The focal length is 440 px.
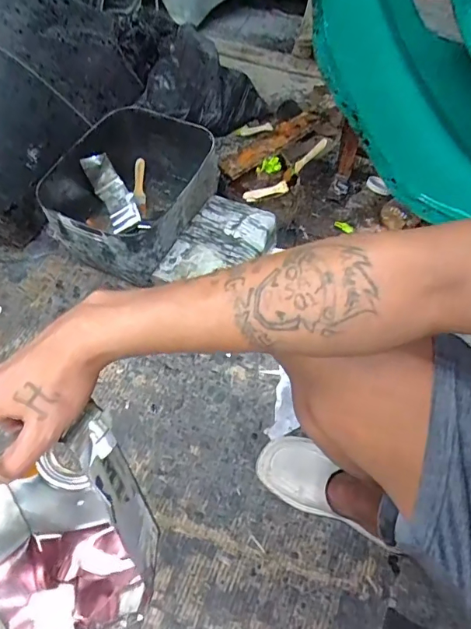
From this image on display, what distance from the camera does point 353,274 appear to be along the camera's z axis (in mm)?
276

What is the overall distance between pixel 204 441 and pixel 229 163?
594 mm

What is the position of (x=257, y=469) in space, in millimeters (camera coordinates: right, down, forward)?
(37, 260, 745)

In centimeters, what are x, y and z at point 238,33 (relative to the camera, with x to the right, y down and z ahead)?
(0.9, -96.2, 152.3)

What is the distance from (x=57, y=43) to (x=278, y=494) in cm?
98.7

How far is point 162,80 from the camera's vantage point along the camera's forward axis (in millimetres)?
1103

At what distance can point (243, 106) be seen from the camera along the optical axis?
4.053ft

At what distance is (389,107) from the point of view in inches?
36.94

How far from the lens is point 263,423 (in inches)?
31.36

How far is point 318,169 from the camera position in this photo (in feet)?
3.743

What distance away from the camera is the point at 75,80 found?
3.187 feet

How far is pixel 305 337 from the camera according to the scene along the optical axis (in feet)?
0.941

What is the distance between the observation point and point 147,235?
804 mm

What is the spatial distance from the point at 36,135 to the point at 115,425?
2.025 ft

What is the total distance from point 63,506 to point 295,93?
4.334 feet

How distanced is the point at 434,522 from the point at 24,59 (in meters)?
1.032

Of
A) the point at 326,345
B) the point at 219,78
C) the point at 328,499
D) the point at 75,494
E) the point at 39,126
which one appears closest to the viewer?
the point at 326,345

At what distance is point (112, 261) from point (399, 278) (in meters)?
0.708

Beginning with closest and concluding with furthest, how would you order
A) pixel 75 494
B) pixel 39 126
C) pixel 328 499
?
pixel 75 494 → pixel 328 499 → pixel 39 126

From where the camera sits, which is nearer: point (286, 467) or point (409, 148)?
point (286, 467)

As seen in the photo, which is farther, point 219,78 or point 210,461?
point 219,78

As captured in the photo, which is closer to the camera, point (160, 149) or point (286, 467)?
point (286, 467)

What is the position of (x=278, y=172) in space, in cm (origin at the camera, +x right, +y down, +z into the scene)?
(9.7, -31.9, 99.8)
